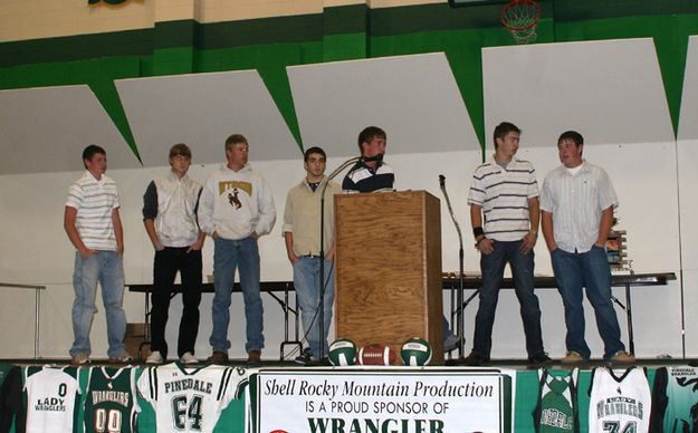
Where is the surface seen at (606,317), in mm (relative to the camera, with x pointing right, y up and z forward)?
(1777, -696, 5633)

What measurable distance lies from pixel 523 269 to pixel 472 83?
9.29 feet

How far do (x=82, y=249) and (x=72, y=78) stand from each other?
3644 millimetres

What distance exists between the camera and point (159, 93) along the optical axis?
27.3ft

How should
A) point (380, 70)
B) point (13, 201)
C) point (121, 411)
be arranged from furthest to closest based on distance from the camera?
point (13, 201) > point (380, 70) > point (121, 411)

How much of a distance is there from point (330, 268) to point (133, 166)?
3727 mm

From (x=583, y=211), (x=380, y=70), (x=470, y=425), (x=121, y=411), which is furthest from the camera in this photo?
(x=380, y=70)

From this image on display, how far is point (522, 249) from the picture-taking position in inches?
226

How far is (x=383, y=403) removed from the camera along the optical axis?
13.8ft

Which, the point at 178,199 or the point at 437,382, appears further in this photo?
the point at 178,199

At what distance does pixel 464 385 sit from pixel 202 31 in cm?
633

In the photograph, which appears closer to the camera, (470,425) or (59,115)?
(470,425)

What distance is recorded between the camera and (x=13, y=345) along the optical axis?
9180 millimetres

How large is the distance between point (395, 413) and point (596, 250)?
2.29 m

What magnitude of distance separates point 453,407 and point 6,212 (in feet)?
23.0

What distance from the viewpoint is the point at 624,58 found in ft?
23.4

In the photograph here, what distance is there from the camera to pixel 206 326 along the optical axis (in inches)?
339

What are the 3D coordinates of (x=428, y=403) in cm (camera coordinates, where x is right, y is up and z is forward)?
(40, -94, 413)

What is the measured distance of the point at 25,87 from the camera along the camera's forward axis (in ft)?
30.6

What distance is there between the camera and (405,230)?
482 centimetres

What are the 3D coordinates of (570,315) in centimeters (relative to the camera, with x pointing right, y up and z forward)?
(156, -70, 577)

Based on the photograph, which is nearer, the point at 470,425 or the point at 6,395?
the point at 470,425

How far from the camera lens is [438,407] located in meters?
4.12
